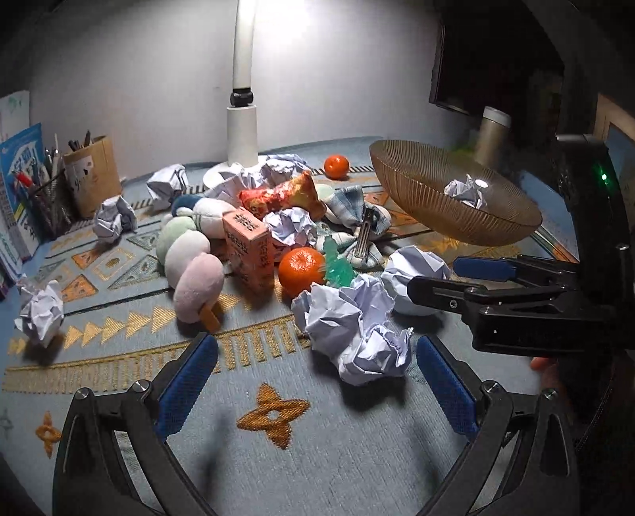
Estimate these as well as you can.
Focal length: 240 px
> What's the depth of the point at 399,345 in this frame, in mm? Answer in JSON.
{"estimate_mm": 128}
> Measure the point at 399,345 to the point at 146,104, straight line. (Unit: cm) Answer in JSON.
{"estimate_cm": 48.6}
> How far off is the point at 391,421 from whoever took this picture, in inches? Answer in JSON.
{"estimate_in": 4.8}
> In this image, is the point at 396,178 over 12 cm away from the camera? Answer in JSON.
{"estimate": true}
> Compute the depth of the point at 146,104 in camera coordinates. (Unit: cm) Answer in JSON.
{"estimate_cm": 27.4}
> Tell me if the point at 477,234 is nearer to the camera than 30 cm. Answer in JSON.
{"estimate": true}
